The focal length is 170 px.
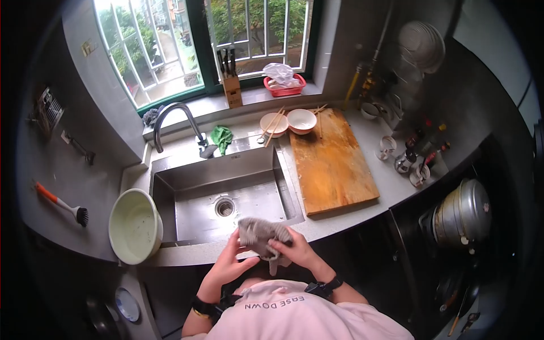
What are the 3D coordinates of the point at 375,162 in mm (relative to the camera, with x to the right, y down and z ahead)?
(462, -8, 757)

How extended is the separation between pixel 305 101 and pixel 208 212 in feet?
2.536

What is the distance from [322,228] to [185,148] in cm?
73.5

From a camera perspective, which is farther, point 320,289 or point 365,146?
point 365,146

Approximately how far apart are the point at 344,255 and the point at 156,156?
1450 millimetres

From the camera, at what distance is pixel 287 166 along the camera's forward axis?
748mm

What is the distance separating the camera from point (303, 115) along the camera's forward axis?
0.757 meters

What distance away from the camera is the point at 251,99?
1064mm

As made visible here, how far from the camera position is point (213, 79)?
77.1cm

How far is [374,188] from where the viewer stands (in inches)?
25.39

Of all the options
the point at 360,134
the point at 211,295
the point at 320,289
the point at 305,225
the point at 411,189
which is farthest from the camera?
the point at 360,134

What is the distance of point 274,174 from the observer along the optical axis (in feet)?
3.108

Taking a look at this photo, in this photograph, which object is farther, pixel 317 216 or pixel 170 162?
pixel 170 162

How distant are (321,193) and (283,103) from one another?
18.75 inches

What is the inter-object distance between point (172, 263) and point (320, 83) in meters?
1.076

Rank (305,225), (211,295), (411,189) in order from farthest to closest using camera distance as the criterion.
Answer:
(411,189) → (305,225) → (211,295)

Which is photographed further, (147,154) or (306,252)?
(147,154)

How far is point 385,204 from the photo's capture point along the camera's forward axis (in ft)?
2.147

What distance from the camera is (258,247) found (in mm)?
347

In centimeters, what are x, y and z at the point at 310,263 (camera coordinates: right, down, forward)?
(6.5, 21.6, 33.0)

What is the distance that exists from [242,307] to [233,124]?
2.634 ft

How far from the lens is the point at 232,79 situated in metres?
0.639

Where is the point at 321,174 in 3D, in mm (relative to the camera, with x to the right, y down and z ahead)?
(160, 40, 674)
